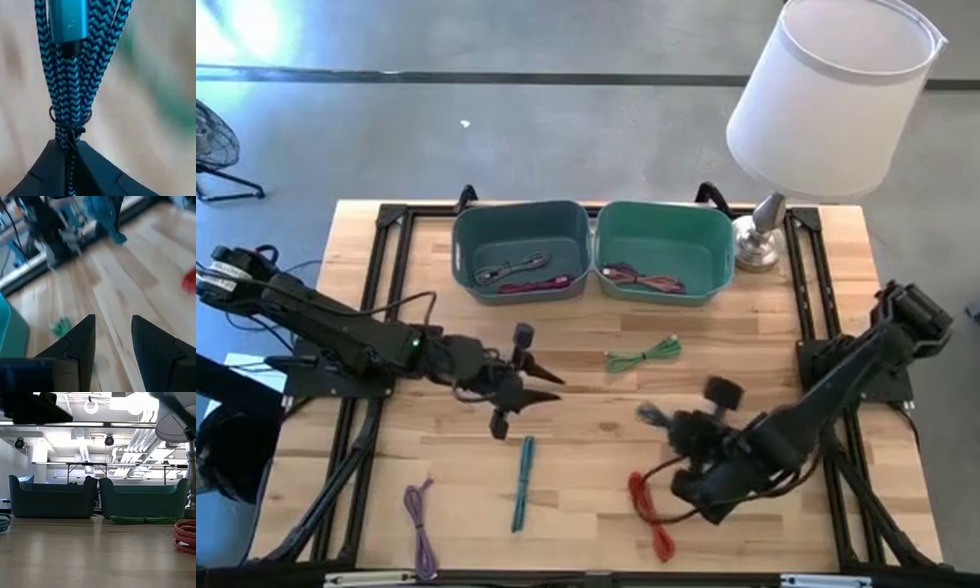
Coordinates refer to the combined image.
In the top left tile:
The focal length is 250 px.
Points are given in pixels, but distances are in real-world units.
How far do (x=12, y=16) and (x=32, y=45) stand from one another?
4.1cm

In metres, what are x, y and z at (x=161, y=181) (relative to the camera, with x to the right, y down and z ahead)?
(0.065, 0.089, 0.283)

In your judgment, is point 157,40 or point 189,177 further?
point 157,40

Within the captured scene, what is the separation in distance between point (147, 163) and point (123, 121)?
51 mm

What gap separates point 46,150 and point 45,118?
16.8 cm

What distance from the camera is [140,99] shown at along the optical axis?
303 mm

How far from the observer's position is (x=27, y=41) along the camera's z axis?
0.270 metres

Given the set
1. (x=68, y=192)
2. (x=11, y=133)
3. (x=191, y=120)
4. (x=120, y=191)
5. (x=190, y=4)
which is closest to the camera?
(x=120, y=191)

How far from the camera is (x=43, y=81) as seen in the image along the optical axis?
0.865ft

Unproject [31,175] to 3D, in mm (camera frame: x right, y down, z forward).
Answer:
(-19, 22, 70)

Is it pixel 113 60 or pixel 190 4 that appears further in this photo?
pixel 190 4

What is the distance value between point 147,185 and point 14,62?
7.58 inches

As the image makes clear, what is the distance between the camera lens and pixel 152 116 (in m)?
0.302

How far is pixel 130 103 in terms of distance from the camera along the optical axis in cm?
29.7

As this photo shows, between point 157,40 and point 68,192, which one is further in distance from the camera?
point 157,40

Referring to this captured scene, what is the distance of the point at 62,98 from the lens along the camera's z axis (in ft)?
0.279

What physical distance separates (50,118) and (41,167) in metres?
0.184

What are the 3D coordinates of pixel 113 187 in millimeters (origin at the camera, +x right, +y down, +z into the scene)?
(4, 24, 67)

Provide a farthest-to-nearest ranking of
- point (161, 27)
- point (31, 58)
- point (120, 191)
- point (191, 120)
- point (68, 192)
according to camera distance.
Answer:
point (161, 27) > point (191, 120) > point (31, 58) > point (68, 192) > point (120, 191)

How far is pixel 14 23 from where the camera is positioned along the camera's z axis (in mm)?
271

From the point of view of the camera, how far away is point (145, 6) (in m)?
0.347

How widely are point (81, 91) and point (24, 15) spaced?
0.741 feet

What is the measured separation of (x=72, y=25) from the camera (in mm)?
75
